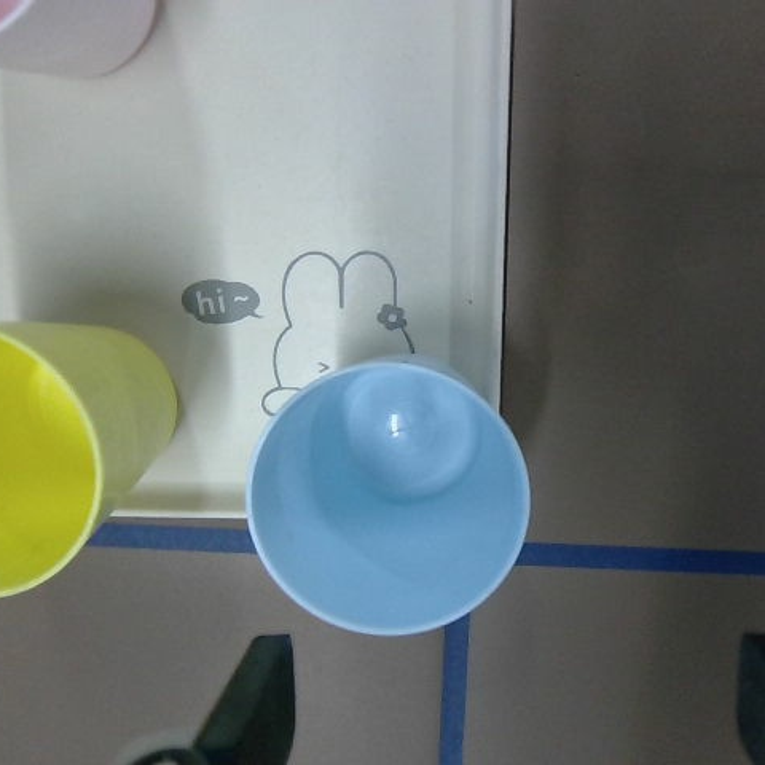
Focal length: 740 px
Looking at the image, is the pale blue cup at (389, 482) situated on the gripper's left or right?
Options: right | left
left
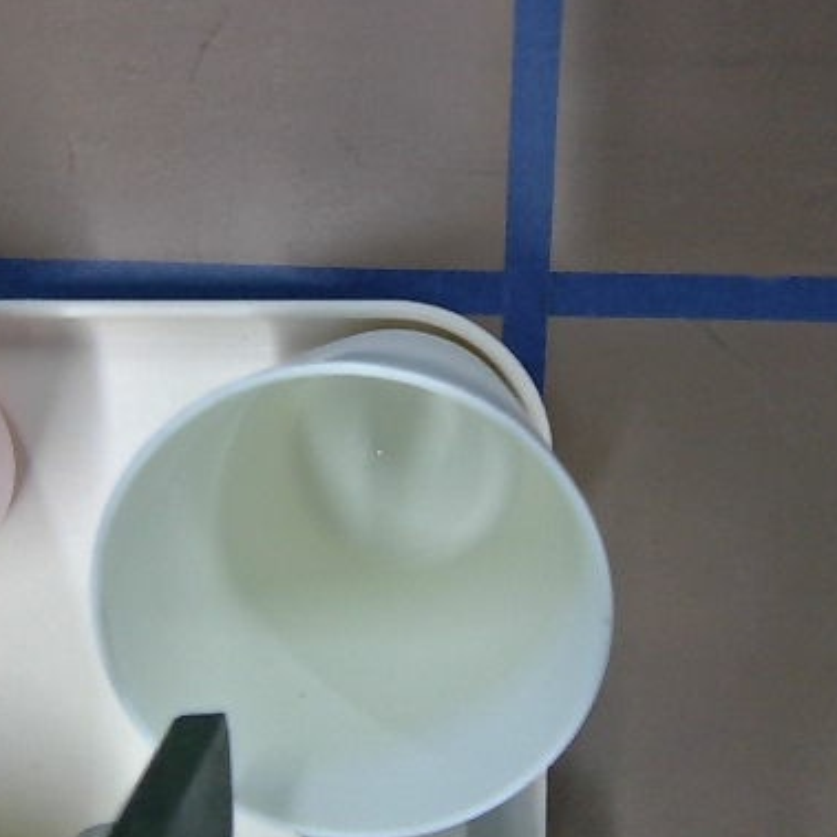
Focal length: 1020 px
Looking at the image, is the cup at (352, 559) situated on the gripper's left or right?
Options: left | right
left
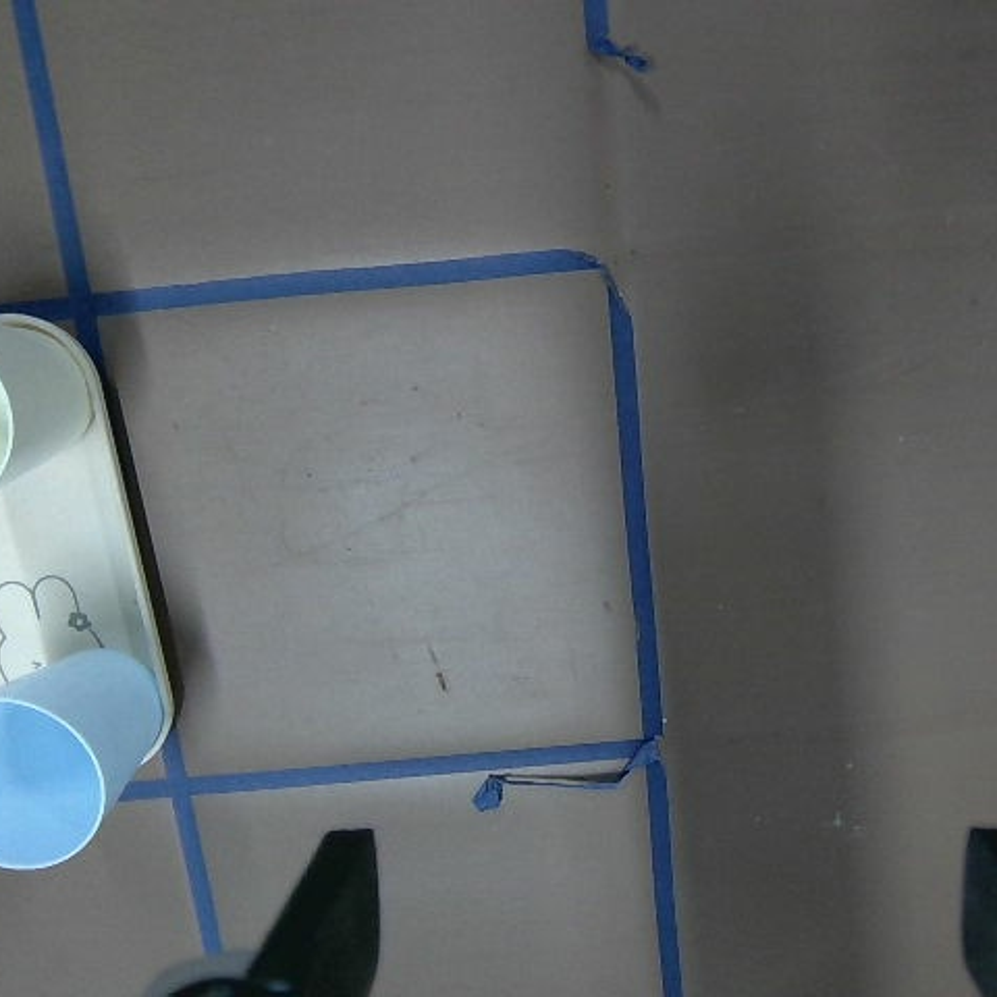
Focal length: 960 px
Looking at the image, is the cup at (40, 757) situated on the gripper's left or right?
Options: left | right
left
